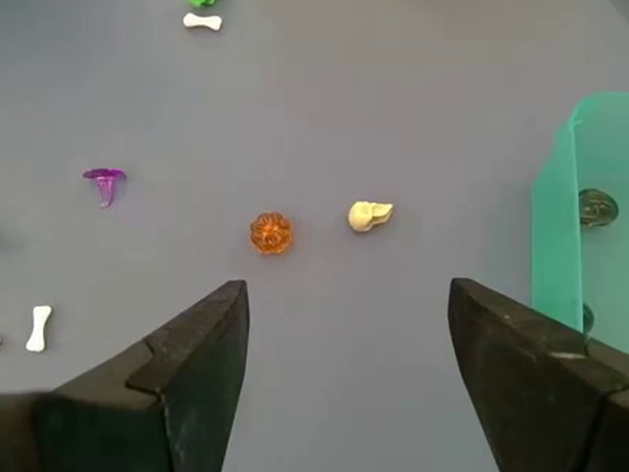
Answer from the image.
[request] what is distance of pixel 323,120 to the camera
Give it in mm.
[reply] about 285 mm
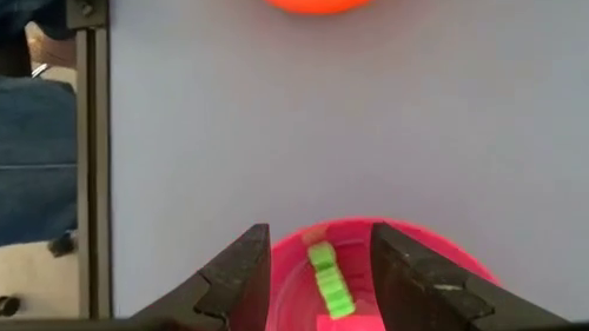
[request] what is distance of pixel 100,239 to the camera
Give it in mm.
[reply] about 210 mm
